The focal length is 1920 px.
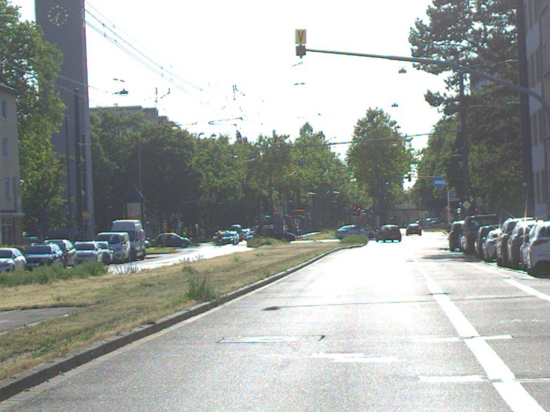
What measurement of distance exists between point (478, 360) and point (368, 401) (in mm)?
5024

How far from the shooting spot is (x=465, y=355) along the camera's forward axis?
882 inches

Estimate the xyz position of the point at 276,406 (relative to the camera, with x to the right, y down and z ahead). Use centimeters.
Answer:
(1, 168, 1619)

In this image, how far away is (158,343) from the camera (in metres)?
25.4

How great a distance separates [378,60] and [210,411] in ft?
117

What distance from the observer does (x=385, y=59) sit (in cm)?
5039

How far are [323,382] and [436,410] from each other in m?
2.99

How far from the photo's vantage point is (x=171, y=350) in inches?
941

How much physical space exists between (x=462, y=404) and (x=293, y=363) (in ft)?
17.0

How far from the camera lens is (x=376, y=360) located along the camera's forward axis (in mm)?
21684

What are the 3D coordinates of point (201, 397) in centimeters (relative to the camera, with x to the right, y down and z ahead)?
(-65, 169, 1709)

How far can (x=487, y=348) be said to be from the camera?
2365cm

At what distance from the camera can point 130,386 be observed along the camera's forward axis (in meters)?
18.5

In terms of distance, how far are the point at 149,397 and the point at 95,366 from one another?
385 centimetres

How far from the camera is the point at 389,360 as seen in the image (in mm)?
21639

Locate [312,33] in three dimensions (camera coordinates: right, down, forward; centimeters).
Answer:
(97, -446, 5011)

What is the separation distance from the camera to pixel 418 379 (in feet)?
61.9
